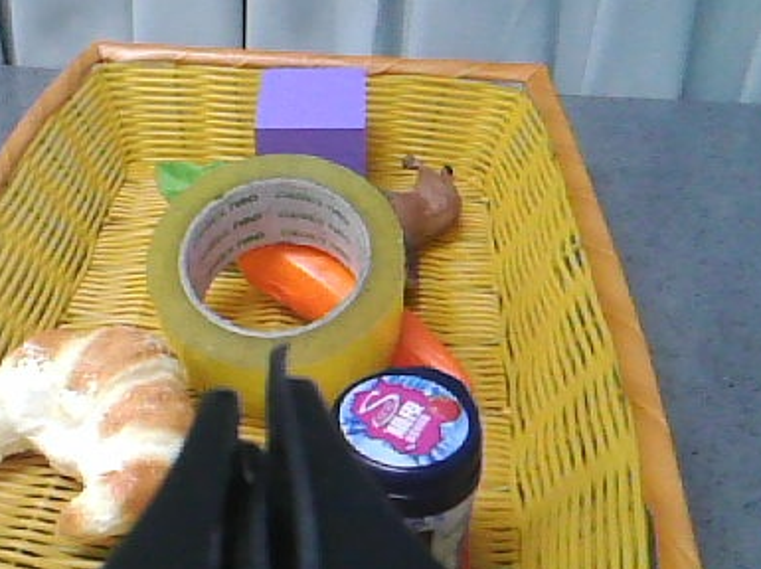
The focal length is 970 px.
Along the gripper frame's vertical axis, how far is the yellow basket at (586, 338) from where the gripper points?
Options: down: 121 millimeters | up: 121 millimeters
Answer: down: 121 millimeters
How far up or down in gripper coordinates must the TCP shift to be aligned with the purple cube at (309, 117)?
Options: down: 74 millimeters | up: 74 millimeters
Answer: down: 74 millimeters
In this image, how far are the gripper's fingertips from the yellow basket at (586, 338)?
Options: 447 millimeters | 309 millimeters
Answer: 309 millimeters
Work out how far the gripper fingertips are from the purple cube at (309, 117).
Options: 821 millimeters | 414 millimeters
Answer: 414 millimeters
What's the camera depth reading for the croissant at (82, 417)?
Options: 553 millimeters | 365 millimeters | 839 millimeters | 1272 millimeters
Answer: 365 millimeters
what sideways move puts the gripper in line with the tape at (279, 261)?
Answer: right: 12 millimeters
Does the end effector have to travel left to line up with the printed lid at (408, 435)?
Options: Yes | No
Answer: No
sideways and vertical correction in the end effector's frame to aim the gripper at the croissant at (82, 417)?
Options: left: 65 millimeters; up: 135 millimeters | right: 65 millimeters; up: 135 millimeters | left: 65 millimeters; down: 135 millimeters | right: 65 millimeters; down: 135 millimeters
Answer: left: 65 millimeters; down: 135 millimeters
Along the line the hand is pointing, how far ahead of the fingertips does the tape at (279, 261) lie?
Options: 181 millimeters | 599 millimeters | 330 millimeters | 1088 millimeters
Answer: 330 millimeters
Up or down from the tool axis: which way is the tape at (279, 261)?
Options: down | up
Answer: down
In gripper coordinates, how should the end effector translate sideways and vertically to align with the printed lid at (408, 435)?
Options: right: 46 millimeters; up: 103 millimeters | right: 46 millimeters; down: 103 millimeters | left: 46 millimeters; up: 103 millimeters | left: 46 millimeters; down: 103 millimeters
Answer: right: 46 millimeters; down: 103 millimeters
